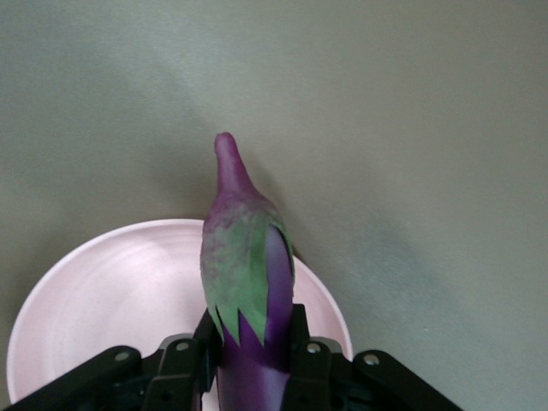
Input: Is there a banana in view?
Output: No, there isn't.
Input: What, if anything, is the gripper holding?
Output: The gripper is holding a purple eggplant with a green cap.
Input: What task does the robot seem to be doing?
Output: Moving an eggplant to or from a plate.
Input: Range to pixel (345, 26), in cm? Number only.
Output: 19
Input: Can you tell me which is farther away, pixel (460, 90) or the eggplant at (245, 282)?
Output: pixel (460, 90)
